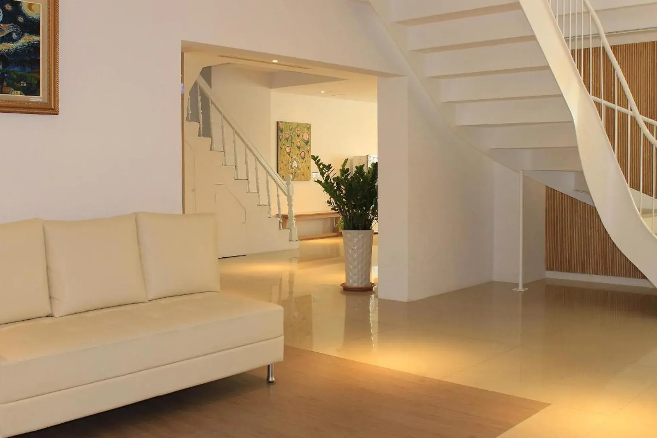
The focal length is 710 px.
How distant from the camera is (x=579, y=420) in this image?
3.52 m

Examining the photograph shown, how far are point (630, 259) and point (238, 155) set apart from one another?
6208 millimetres

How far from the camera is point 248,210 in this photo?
10259mm

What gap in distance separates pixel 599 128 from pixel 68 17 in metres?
4.09

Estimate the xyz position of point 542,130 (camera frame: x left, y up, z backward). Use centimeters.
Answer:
(-194, 80, -637)

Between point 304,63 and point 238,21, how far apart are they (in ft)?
2.77

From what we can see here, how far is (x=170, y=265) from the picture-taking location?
430cm

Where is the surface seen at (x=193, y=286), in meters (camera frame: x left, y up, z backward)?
(0.83, -0.42, -4.42)

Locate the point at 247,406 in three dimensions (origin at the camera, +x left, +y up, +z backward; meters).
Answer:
(0.42, -0.99, -3.77)

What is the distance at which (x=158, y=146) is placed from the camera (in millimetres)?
4689

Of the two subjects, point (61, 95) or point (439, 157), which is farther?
point (439, 157)

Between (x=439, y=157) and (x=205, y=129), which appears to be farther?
(x=205, y=129)

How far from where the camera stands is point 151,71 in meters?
4.62

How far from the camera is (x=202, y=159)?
962cm

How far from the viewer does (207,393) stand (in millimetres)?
4045

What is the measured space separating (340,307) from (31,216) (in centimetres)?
307

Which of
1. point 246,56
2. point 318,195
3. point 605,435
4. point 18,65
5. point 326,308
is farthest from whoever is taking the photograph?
point 318,195

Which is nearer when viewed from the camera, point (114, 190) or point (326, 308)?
point (114, 190)

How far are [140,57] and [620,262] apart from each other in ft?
18.4

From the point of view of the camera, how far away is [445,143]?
23.3 feet

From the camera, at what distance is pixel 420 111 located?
265 inches

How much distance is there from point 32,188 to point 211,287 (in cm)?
121

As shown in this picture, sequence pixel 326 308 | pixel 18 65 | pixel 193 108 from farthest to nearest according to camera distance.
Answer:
pixel 193 108, pixel 326 308, pixel 18 65
